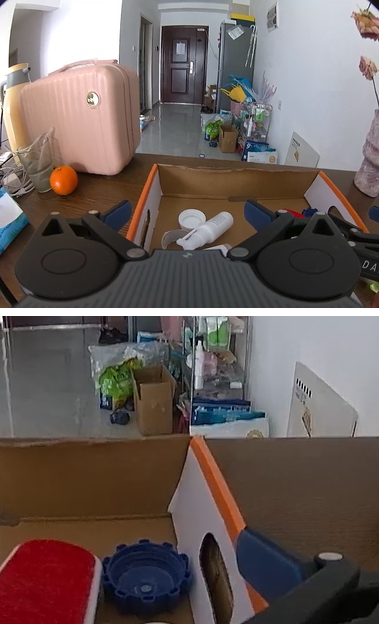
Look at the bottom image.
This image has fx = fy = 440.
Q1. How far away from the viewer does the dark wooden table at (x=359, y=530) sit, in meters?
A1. Depth: 0.344 meters.

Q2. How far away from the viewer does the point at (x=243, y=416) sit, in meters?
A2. Depth: 1.707 meters.

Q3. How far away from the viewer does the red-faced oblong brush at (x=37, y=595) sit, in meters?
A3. Depth: 0.189 meters.

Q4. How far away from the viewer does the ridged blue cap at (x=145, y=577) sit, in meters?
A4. Depth: 0.262 meters.

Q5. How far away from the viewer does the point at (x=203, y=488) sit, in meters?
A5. Depth: 0.278 meters.

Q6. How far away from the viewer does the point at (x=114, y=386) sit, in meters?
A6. Depth: 2.375 meters.

